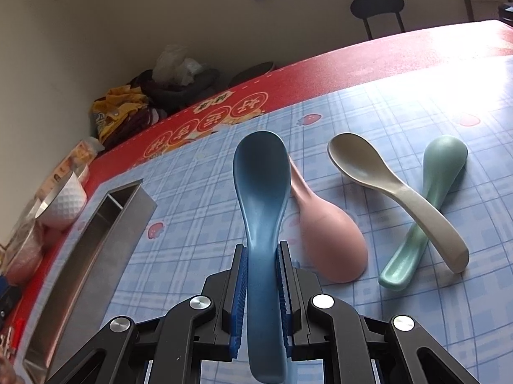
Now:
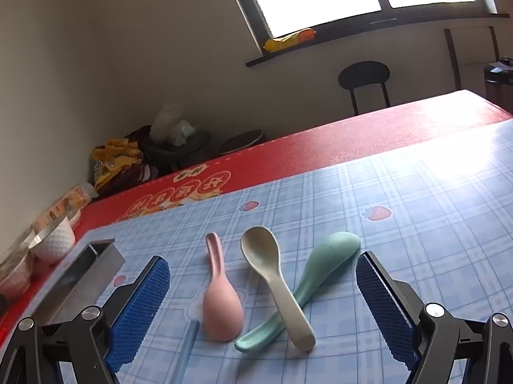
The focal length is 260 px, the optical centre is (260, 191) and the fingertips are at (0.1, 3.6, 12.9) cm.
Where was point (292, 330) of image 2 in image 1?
[446, 248]
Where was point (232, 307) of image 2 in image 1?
[349, 234]
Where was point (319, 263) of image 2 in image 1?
[443, 167]
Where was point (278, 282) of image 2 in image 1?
[407, 192]
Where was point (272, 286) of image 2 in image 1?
[402, 199]
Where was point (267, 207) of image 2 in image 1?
[334, 118]
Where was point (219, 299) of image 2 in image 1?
[328, 227]
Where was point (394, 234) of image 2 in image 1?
[493, 140]
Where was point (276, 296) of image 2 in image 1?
[413, 210]
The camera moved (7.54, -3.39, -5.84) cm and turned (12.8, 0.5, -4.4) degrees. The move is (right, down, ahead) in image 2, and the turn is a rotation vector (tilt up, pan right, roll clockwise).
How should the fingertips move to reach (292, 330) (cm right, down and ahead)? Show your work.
Same point in image 1: (446, 248)
Lens distortion: too large to triangulate
Depth ≈ 16.1 cm
Right of the camera ≈ 2.3 cm
Down from the camera ≈ 9.7 cm
Offset = (right, down, depth) - fingertips = (2.3, 9.7, 16.1) - (0.1, 3.6, 12.9) = (2.2, 6.1, 3.2) cm
Is that point where the fingertips would close? no
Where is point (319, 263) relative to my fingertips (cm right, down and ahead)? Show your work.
Same point in image 1: (443, 167)
Lens distortion: too large to triangulate
Depth ≈ 20.8 cm
Right of the camera ≈ 5.0 cm
Down from the camera ≈ 6.0 cm
Offset = (right, down, depth) - fingertips = (5.0, 6.0, 20.8) - (0.1, 3.6, 12.9) = (4.9, 2.4, 7.9) cm
Is that point where the fingertips would close? no
